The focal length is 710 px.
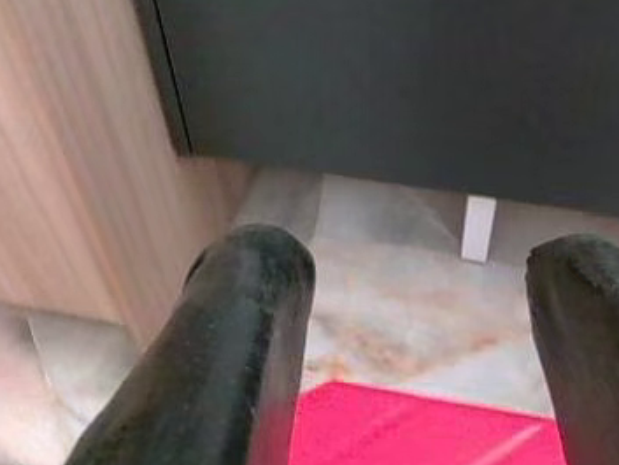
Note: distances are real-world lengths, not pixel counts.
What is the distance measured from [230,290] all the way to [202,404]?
16 mm

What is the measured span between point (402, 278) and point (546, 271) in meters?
0.919

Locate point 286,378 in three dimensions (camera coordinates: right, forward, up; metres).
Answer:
(-0.003, 0.080, -0.016)

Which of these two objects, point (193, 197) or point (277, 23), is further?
point (193, 197)

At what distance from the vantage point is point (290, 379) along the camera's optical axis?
8.3 centimetres

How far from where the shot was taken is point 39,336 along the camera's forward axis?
3.205 feet

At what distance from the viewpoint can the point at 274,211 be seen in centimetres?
111.2

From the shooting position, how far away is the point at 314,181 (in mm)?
1155

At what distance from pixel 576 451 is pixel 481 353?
0.857 meters

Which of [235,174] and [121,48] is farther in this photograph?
[235,174]

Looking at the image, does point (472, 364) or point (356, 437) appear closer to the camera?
point (356, 437)

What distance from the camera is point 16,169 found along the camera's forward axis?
0.693 m

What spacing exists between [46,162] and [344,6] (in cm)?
30.8

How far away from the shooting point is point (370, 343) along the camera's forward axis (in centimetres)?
93.3

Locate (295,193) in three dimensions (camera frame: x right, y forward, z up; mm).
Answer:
(-22, 1134, 62)

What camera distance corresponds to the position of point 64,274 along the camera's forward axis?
0.816 meters

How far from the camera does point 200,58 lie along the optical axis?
0.753 metres

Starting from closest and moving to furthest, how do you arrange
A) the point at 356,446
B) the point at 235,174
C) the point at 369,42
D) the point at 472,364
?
the point at 356,446 → the point at 369,42 → the point at 472,364 → the point at 235,174

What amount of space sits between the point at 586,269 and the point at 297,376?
38 millimetres

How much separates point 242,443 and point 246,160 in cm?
79.6

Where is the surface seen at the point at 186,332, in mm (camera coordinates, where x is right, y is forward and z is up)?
(-12, 70, -10)

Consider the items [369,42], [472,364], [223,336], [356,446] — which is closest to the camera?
[223,336]

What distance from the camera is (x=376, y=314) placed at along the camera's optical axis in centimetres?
96.4
